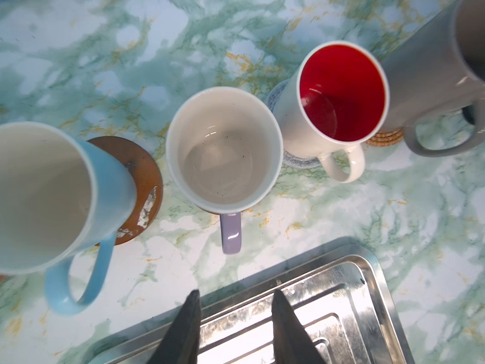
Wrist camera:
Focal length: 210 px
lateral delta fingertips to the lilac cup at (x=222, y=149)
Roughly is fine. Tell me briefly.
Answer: Roughly 1 cm left.
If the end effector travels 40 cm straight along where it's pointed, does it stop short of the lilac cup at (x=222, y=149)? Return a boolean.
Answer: false
